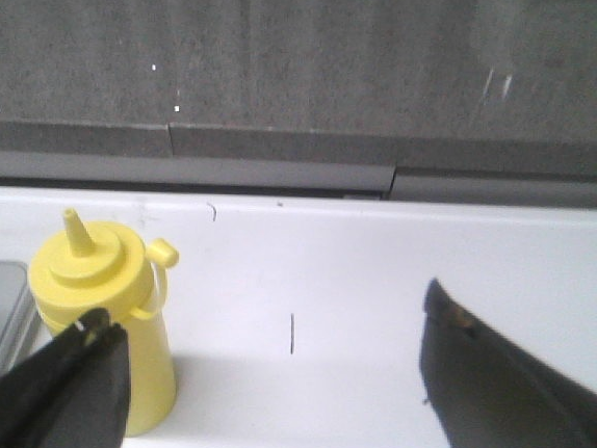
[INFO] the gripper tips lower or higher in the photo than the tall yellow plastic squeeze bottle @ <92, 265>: lower
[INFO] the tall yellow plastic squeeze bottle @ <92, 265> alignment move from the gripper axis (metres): 0.09 to the left; 0.05 down
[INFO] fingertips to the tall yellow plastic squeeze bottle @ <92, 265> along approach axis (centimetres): 13
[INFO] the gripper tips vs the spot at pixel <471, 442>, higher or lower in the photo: higher
